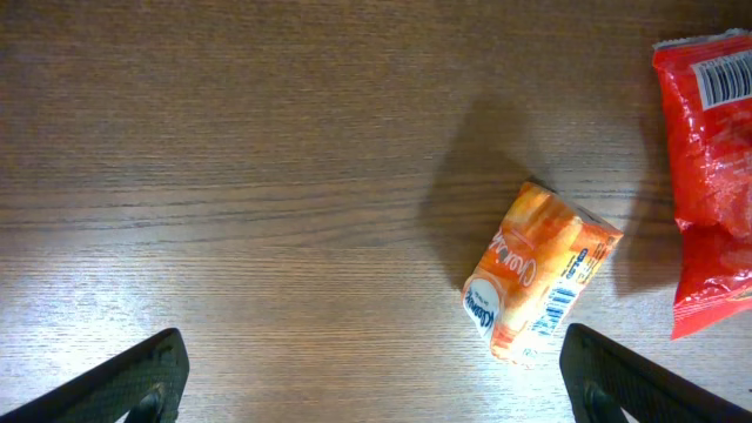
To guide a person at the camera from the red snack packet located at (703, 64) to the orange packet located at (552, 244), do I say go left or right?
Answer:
left
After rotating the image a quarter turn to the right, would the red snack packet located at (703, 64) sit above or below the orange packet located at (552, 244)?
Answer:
below
